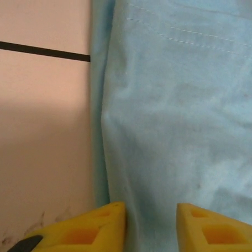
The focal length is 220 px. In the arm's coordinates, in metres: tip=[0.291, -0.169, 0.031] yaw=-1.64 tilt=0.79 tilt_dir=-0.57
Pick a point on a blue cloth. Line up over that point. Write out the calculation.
Blue cloth: at (203, 110)
Going straight down, the gripper lands at: (145, 211)
Gap right in the image ≈ 0.037 m
Gap up in the image ≈ 0.053 m
Image right, in the arm's axes = (cos(yaw), sin(yaw)) = (cos(-1.64), sin(-1.64)) = (-0.069, -0.998)
Image up, in the arm's axes = (-sin(yaw), cos(yaw)) = (0.998, -0.069)
Move = gap right × image right + gap up × image up = 0.037 × (-0.069, -0.998) + 0.053 × (0.998, -0.069) = (0.050, -0.041) m
Goal = tip + move = (0.291, -0.169) + (0.050, -0.041) = (0.341, -0.210) m
Length of the move = √(0.050² + (-0.041)²) = 0.065 m
Lined up before moving (within 0.02 m)? 0.065 ≥ 0.02, so no
